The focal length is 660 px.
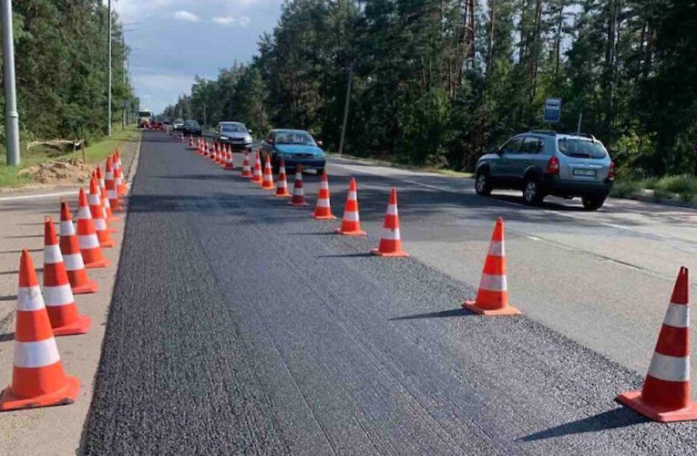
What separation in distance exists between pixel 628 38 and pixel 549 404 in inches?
1940

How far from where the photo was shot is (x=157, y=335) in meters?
5.28

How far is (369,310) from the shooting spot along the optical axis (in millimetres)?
6109

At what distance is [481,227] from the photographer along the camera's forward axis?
11.7 meters

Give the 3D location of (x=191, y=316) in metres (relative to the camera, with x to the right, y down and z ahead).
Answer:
(-1.37, 0.77, 5.79)

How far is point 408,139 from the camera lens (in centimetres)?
4966

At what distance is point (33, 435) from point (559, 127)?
4173 cm

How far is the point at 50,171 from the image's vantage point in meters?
17.6

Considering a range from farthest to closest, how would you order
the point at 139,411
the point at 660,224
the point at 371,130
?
the point at 371,130 → the point at 660,224 → the point at 139,411

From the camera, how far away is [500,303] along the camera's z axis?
6.19 m

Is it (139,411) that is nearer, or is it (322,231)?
(139,411)

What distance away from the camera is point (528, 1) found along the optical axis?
60.5 metres

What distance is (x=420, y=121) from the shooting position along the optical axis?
4847 cm

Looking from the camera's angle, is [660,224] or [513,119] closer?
[660,224]

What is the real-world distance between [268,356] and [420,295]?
91.7 inches

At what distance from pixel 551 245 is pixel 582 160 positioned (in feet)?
20.3

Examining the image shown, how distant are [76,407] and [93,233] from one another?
430 cm

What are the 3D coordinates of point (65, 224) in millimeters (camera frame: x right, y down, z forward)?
(-2807, -32, 6566)

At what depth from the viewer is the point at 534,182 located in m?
15.9

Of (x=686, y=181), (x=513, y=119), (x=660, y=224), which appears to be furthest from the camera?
(x=513, y=119)

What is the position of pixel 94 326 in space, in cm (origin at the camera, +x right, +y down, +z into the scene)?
(-213, 83, 556)

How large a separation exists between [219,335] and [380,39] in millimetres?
55063
